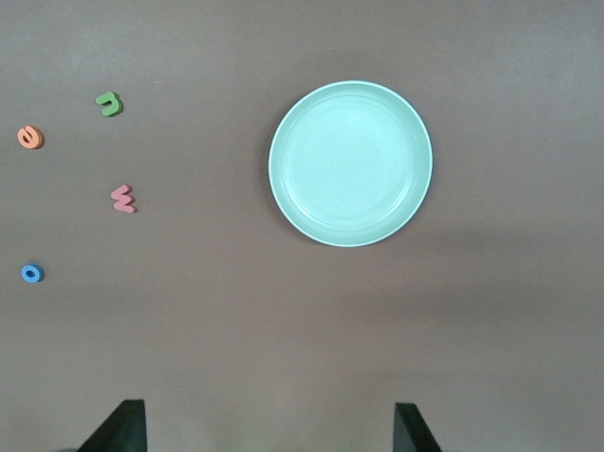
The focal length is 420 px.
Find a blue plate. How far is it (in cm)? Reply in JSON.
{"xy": [350, 153], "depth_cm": 52.7}
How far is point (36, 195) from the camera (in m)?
0.55
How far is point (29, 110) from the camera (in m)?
0.51
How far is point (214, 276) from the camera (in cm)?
58.0
